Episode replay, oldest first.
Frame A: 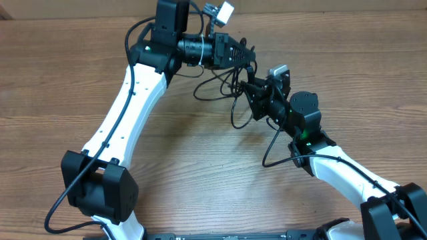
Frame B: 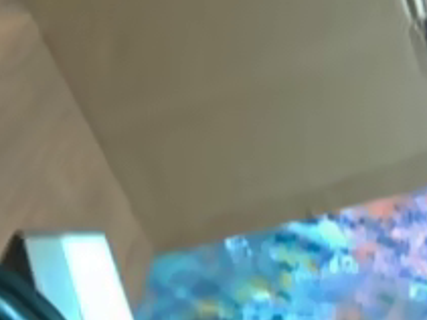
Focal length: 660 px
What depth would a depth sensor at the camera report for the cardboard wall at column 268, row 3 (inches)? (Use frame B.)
approximately 32.3in
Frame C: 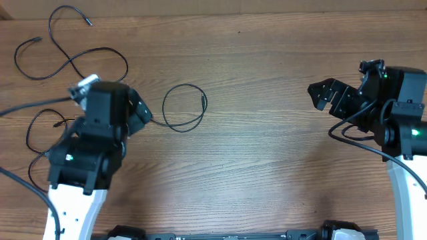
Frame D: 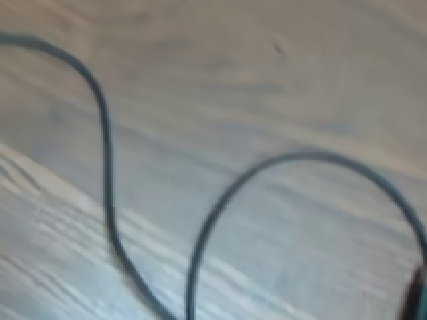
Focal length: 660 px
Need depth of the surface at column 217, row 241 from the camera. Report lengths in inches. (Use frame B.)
approximately 39.3in
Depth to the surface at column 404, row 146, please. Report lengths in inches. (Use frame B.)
approximately 35.0in
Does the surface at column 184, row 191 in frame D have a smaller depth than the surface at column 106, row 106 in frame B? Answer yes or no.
yes
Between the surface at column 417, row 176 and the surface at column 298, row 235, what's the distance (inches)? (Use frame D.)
approximately 3.6in
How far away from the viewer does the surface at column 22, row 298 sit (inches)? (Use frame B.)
approximately 3.2in
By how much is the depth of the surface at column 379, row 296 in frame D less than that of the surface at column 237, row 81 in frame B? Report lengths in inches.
18.2in
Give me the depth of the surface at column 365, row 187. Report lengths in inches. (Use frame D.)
approximately 16.8in
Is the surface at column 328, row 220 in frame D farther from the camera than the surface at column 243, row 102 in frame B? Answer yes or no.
no
